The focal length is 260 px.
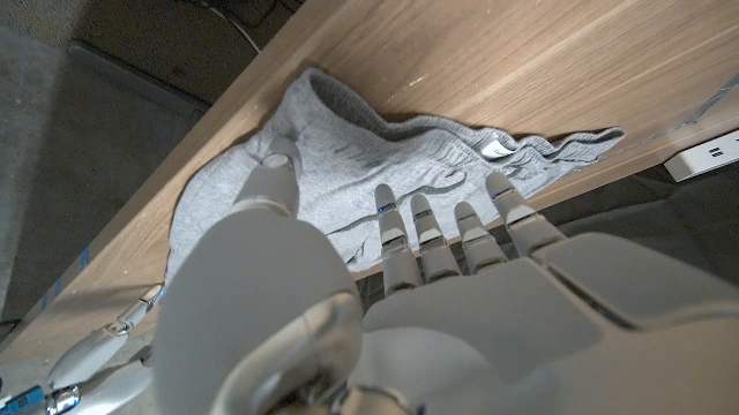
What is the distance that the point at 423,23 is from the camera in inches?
4.90

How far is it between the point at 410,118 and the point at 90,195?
1546 mm

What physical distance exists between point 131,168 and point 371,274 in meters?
1.063

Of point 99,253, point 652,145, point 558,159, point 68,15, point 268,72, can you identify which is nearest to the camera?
point 268,72

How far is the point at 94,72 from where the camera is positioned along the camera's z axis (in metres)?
0.774

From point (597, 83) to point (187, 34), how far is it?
3.272ft

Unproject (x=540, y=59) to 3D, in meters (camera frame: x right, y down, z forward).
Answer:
(0.112, -0.097, 0.169)

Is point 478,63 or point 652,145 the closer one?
point 478,63

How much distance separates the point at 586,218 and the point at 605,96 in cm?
51.0

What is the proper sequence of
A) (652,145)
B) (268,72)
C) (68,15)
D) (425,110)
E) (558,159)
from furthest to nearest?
1. (68,15)
2. (652,145)
3. (558,159)
4. (425,110)
5. (268,72)

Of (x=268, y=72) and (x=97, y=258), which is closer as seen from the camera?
(x=268, y=72)

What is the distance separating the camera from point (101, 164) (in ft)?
3.384

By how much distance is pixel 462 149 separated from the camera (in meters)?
0.214

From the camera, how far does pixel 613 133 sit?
30.9 cm

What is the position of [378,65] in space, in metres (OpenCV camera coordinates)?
(0.004, -0.077, 0.138)

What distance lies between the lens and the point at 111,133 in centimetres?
93.5

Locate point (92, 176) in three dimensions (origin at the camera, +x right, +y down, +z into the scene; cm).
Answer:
(-115.1, -16.4, 106.4)

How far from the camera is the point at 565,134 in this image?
285mm

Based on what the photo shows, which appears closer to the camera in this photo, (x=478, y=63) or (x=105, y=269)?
(x=478, y=63)

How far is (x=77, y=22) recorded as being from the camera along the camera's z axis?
0.670 metres

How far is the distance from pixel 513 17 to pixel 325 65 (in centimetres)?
10.2

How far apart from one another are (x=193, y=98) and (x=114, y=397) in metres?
0.912

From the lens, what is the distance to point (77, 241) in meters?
1.227
